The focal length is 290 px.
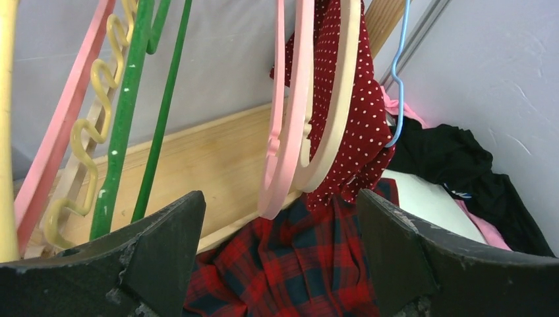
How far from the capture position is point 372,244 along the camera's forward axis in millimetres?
120

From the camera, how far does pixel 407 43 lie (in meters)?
0.763

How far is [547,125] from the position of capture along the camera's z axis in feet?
1.897

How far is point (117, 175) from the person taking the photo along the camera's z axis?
0.413ft

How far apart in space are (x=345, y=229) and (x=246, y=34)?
40.0cm

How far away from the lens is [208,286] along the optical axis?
436mm

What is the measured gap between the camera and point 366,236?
128mm

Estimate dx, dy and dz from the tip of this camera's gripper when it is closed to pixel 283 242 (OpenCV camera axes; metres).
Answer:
(0.000, 0.129, 0.361)

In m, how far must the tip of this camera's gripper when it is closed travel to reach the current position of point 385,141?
0.156

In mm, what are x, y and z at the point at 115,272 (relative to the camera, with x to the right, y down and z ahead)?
(-41, 27, 68)

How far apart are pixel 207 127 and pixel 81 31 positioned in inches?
11.26

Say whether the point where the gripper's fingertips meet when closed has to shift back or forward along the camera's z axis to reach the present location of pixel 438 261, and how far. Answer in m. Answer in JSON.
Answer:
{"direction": "back", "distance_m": 0.079}

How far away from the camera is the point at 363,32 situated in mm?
365

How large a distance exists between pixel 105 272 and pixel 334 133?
11.2 centimetres

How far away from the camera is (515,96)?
611 mm

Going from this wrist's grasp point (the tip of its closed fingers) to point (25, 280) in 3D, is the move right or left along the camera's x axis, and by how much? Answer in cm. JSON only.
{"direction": "left", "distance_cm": 4.0}

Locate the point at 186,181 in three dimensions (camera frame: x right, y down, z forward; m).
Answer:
(-0.196, 0.043, 0.568)

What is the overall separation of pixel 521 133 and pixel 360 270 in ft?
1.557

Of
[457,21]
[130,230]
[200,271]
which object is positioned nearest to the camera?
[130,230]

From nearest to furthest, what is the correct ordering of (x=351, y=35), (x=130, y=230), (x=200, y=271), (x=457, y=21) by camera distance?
1. (x=130, y=230)
2. (x=351, y=35)
3. (x=200, y=271)
4. (x=457, y=21)

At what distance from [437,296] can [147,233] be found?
0.083 m

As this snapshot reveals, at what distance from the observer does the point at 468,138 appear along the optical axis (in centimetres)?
69.0

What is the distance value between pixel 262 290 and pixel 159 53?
414 mm

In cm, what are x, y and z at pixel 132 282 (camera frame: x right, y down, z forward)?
(-4.1, 3.3, 7.6)

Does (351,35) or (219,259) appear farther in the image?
(219,259)

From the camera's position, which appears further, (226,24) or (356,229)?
(356,229)

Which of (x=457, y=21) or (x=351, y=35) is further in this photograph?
(x=457, y=21)
